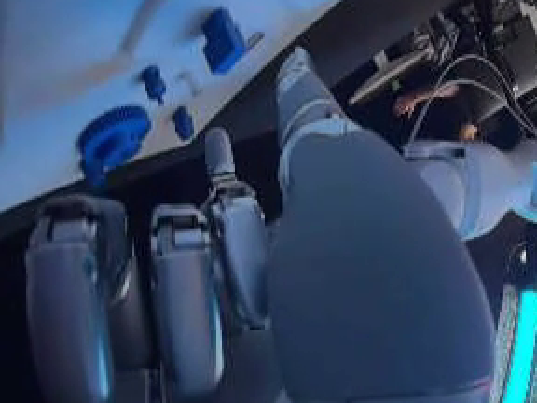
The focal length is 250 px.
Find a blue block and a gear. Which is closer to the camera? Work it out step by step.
Blue block: at (224, 38), depth ≈ 13.4 cm
Gear: at (114, 133), depth ≈ 16.4 cm
Depths: 13.4 < 16.4
Answer: blue block
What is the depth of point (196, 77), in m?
0.200
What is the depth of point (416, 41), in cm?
142.1
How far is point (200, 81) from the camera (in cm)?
20.9
